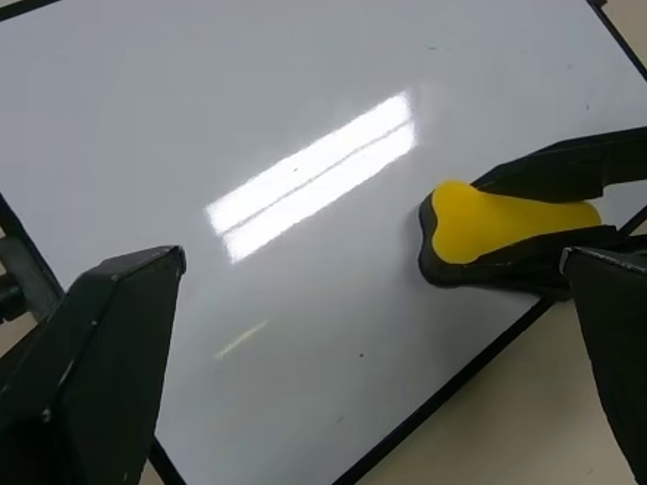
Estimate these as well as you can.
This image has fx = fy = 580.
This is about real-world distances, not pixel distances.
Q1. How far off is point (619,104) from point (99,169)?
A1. 231 millimetres

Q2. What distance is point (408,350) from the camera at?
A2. 206 millimetres

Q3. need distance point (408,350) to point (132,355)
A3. 141 millimetres

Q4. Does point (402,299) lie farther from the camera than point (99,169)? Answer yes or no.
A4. yes

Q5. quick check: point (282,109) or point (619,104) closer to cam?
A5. point (282,109)

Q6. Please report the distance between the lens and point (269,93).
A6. 212 millimetres

